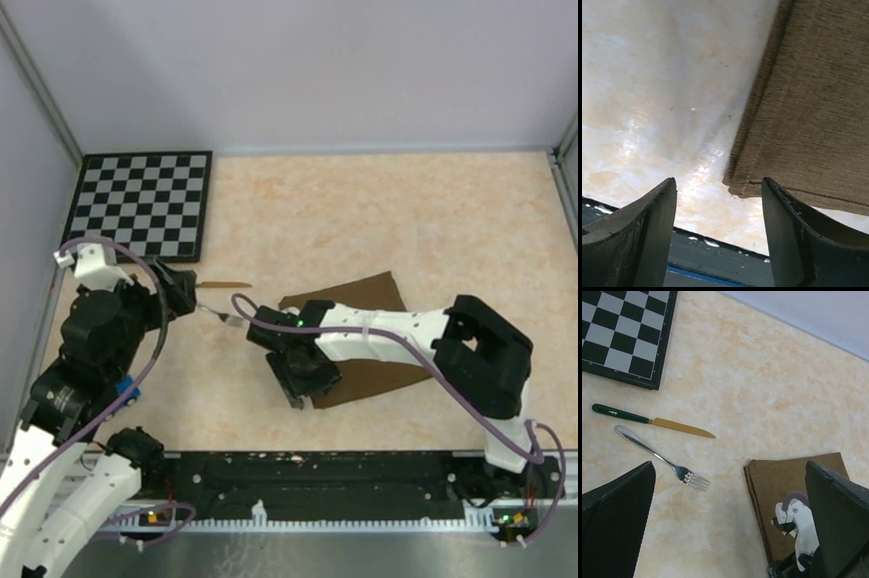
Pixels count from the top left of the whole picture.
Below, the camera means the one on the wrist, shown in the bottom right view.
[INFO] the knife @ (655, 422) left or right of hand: left
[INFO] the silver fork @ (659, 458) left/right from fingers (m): left 0.110
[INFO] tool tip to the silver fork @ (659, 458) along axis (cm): 14.8
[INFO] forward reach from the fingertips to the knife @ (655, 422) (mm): 200
